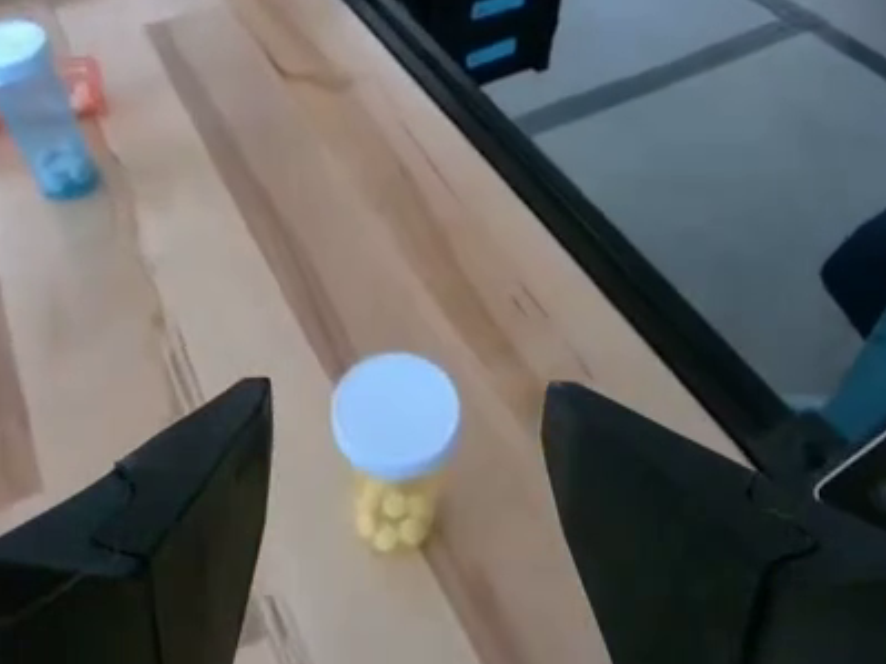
Q: Distance from the jaw tips to the yellow medicine bottle at pixel [396, 474] along the approach axis?
A: 2.6 cm
Q: Operator question: how far should I jog the arm left/right and up/down to center on the yellow medicine bottle at pixel [396, 474]?
A: left 0.2 cm, down 2.8 cm
